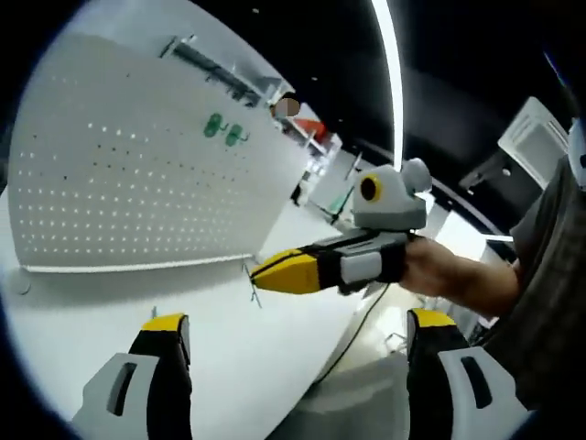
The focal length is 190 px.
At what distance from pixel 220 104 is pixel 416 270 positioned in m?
0.373

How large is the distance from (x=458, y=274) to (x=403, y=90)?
3.072m

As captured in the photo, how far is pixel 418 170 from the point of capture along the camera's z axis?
0.516 feet

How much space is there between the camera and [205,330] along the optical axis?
289 millimetres

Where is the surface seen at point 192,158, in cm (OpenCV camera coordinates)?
(-18.0, -11.5, 29.2)

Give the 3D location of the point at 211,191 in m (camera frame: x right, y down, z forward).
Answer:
(-0.172, -0.067, 0.366)

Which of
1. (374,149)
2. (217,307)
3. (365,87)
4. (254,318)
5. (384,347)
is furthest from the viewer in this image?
(374,149)

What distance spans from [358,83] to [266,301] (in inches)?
129.21

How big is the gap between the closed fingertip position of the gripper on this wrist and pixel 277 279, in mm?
19

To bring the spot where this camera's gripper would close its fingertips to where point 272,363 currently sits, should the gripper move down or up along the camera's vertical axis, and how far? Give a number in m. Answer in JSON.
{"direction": "down", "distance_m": 0.210}

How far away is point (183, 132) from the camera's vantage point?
0.250 m

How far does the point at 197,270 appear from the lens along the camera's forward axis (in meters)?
0.420

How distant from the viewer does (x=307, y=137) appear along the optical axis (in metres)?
3.556

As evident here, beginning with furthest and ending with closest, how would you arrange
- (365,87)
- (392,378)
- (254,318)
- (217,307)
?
(365,87) > (254,318) > (217,307) > (392,378)

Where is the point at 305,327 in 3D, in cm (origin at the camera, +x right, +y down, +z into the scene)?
(2.4, 25.9, 44.1)

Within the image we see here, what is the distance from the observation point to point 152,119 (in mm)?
195

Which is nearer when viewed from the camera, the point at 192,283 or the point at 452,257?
the point at 452,257

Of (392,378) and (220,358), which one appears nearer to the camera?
(392,378)

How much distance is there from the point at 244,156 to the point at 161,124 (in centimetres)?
19.4

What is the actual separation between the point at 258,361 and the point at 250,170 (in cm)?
39.6

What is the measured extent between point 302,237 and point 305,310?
2.092 feet

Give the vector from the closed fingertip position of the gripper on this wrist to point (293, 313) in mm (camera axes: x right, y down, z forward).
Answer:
(-4, 183, 347)

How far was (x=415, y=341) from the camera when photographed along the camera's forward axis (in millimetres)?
71

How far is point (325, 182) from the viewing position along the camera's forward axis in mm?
5449

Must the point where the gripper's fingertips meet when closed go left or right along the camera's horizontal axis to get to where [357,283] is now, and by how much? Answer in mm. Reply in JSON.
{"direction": "right", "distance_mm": 55}

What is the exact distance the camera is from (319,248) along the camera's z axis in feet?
0.575

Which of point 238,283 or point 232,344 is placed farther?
point 238,283
